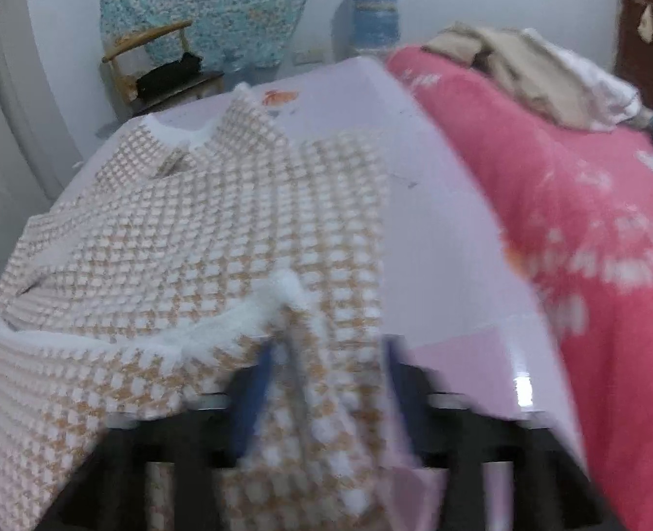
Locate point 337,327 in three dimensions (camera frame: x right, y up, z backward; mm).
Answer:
(5, -28, -134)

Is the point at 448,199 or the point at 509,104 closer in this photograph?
the point at 448,199

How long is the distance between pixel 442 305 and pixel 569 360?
8.6 centimetres

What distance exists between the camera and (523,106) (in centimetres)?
26.6

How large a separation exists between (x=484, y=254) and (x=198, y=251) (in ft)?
0.572

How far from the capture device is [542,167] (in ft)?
0.634

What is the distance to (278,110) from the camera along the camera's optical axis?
366 mm

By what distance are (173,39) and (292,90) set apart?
144.2cm

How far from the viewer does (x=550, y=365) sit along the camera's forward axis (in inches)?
4.73

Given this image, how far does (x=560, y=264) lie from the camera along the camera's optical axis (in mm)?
150

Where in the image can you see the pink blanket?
(590, 225)

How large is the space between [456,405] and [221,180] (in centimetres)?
20.7

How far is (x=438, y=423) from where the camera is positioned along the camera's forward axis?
0.071 meters

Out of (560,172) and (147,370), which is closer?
(147,370)

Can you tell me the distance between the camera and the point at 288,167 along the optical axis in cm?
20.7

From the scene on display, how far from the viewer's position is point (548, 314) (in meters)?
0.142

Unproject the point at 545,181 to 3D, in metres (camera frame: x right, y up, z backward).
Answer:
(0.170, 0.067, -0.184)

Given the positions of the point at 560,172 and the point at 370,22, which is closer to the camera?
the point at 560,172
